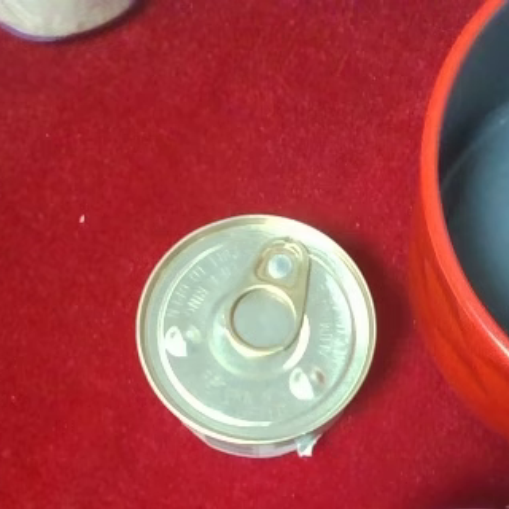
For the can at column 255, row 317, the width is 0.066 m.
